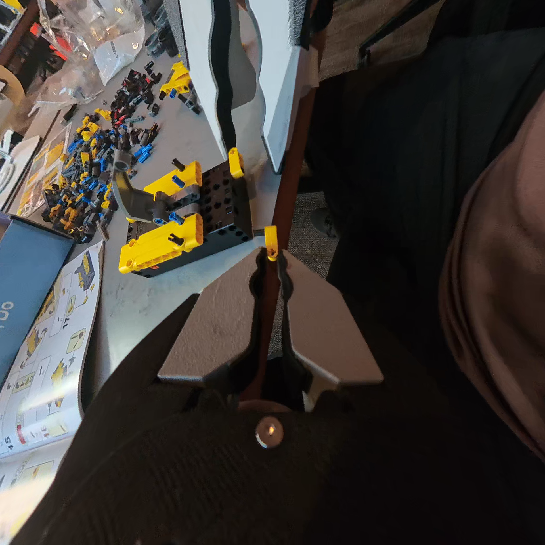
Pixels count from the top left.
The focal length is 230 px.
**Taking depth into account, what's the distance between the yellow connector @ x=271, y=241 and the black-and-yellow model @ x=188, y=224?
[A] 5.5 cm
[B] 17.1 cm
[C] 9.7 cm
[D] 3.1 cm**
A

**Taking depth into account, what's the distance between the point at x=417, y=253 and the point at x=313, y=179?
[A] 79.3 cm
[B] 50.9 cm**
A

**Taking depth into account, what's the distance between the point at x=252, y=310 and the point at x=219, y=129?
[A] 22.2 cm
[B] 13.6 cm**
B

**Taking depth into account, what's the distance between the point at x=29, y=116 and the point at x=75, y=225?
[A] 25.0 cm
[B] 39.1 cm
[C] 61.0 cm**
C

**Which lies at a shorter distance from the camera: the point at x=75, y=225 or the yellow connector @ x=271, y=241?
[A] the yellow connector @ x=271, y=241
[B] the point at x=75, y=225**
A

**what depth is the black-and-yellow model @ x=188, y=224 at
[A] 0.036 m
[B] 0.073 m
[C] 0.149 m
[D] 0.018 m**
C

